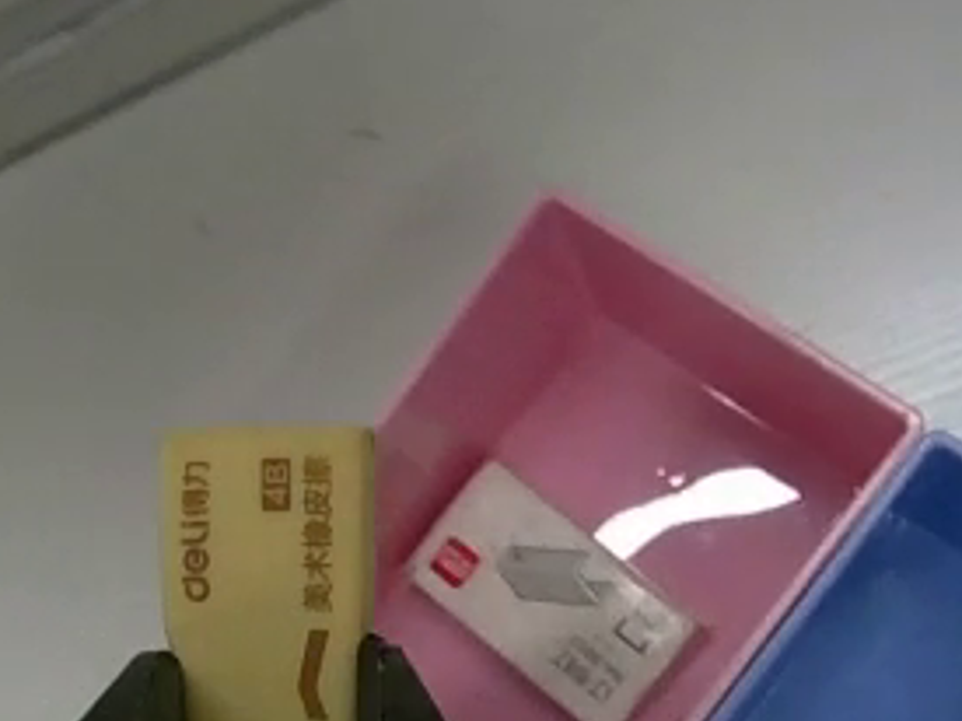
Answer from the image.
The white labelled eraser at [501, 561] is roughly 3 centimetres across.
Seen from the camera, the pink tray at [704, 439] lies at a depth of 28 centimetres.
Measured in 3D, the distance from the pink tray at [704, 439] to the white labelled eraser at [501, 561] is 5 centimetres.
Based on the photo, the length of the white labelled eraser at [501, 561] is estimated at 5 centimetres.
